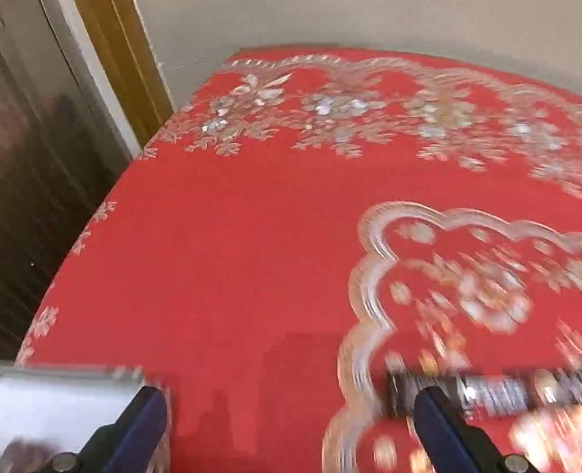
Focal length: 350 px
Q: Which is more close to camera, the red tablecloth at column 238, row 256 or point column 482, row 340? Answer in a sentence.
A: Of the red tablecloth at column 238, row 256 and point column 482, row 340, the camera is closer to point column 482, row 340.
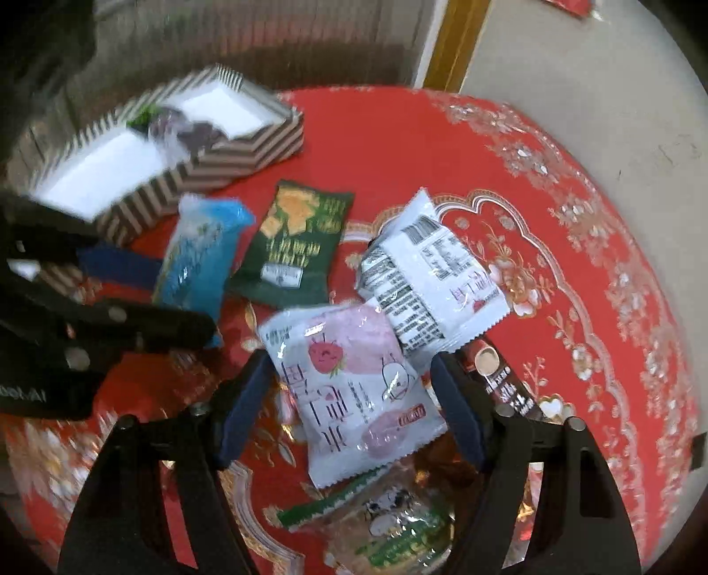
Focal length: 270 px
Q: Which is more close to camera, point column 336, row 413 or the brown stick pack at column 500, row 376? Answer in a sentence.
A: Of point column 336, row 413 and the brown stick pack at column 500, row 376, the camera is closer to point column 336, row 413.
